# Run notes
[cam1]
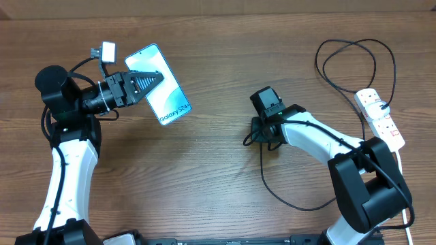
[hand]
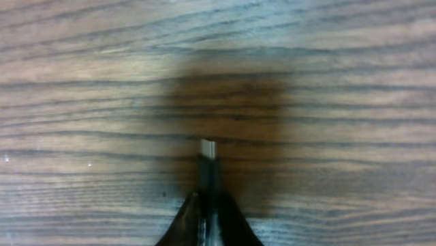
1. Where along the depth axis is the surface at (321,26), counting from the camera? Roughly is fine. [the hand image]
Its depth is about 0.08 metres.
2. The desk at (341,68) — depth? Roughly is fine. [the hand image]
Somewhere near 0.08 metres.
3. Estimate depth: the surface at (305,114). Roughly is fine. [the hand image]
Roughly 0.09 metres from the viewpoint.
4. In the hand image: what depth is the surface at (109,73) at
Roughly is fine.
Estimated at 0.09 metres.
